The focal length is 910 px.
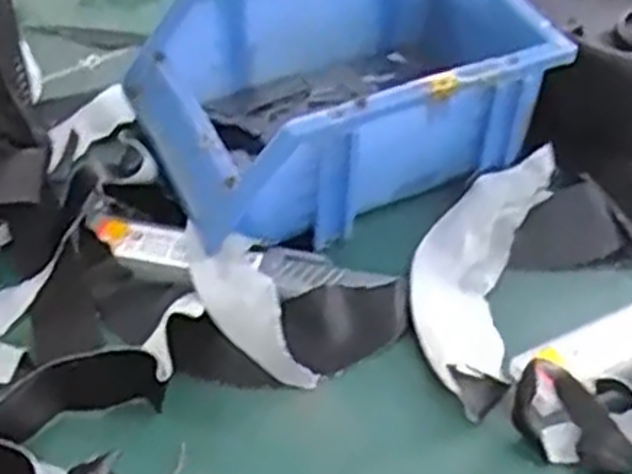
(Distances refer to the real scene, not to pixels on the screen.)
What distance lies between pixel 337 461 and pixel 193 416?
0.059 m

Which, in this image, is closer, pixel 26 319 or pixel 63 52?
pixel 26 319

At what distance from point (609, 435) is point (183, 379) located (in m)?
0.169

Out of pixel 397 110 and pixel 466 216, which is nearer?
pixel 397 110

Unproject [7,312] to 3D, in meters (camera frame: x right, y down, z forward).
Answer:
(-0.128, 0.031, 0.384)

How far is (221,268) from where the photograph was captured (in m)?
0.389

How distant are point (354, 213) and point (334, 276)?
0.110ft

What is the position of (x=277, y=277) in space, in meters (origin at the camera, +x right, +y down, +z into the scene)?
(-0.016, 0.017, 0.390)

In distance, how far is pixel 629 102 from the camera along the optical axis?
0.431 meters

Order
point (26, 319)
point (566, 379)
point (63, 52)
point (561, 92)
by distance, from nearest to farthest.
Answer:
1. point (566, 379)
2. point (26, 319)
3. point (561, 92)
4. point (63, 52)

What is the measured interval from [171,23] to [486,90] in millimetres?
154

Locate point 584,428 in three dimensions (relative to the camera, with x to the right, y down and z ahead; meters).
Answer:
(0.104, 0.074, 0.349)

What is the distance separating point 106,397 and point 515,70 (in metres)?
0.220

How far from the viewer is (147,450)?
0.352m

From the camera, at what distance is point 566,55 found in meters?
0.403

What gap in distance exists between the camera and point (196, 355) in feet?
1.224

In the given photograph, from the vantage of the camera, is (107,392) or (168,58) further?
(168,58)

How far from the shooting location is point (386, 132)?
1.263 ft

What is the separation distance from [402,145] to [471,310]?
0.079 metres

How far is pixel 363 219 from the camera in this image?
42.6cm

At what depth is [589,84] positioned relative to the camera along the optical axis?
42.2 cm

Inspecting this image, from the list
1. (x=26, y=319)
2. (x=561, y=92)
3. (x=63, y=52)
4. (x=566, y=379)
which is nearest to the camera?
(x=566, y=379)

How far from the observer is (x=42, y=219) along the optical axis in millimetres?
416
